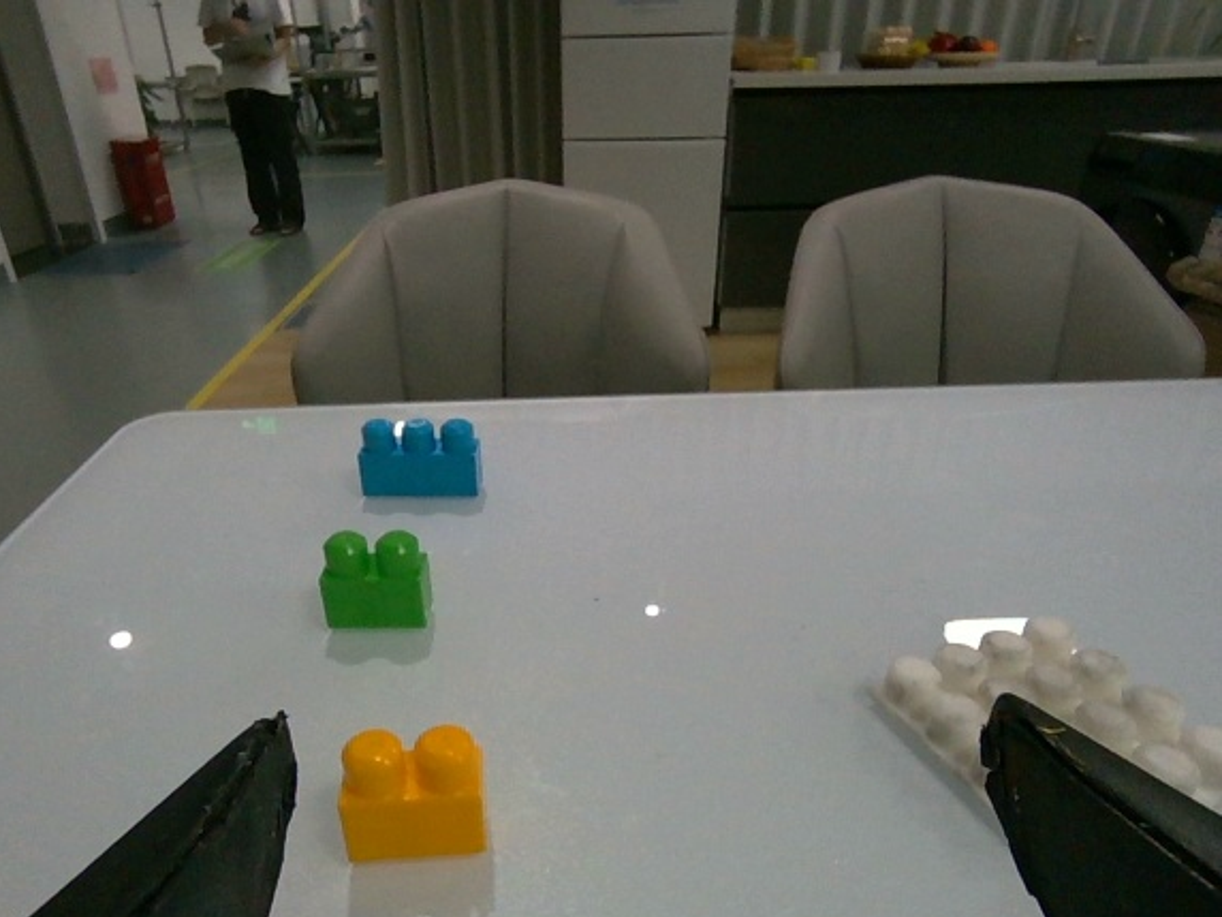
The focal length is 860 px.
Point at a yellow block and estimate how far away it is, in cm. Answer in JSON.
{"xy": [413, 802], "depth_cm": 37.4}
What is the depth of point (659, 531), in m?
0.654
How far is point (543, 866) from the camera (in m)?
0.387
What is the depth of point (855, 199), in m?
1.046
